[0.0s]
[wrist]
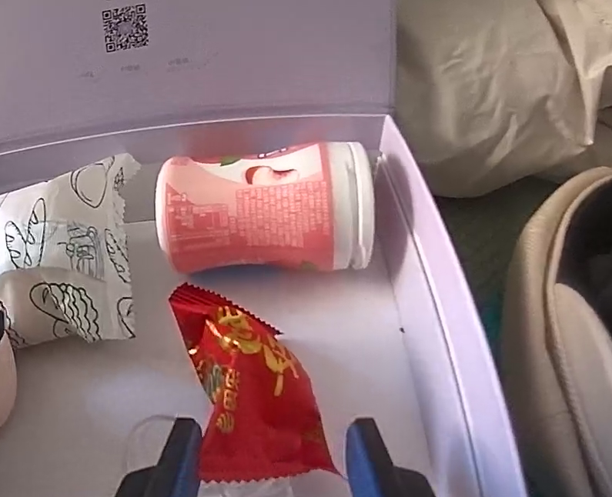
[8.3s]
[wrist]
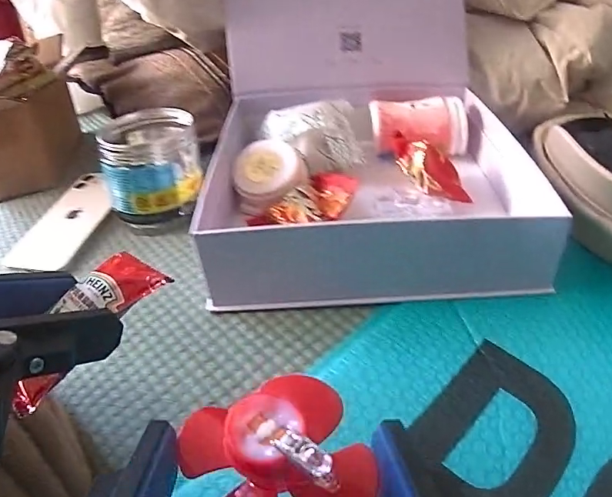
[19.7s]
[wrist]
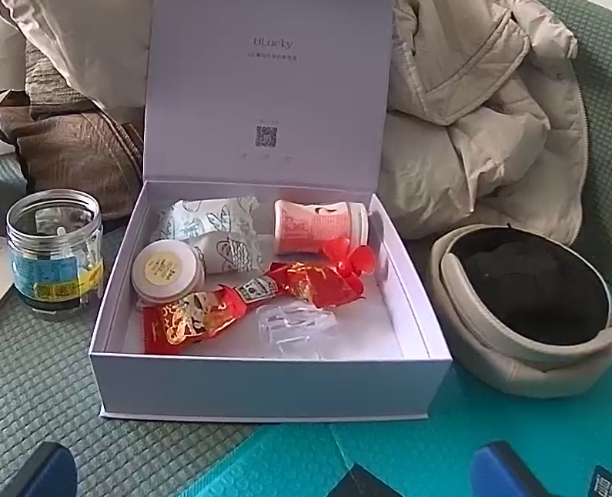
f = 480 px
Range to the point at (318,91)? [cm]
42.5

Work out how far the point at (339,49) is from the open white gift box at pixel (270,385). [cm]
31.1

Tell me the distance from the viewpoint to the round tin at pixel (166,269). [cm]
35.2

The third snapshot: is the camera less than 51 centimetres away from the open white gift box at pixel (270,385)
Yep.

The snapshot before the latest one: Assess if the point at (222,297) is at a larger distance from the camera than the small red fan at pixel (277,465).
Yep.

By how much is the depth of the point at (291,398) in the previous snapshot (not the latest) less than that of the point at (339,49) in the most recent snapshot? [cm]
30.2

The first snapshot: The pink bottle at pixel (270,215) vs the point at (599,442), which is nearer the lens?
point at (599,442)

